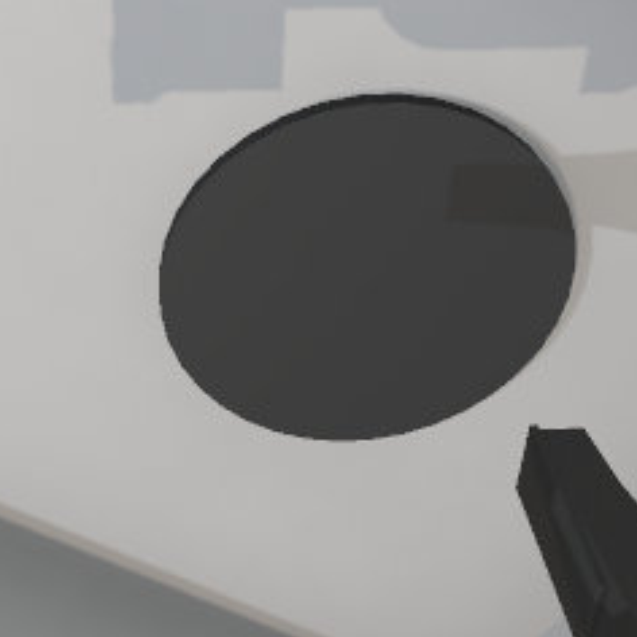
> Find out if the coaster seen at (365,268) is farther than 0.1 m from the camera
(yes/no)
Yes
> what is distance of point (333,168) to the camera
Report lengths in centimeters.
21.3 cm
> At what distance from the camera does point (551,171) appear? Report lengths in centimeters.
22.5 cm
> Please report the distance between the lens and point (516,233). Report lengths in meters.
0.229 m
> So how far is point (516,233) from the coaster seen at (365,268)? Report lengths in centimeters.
3.2 cm
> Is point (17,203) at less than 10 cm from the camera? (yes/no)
No
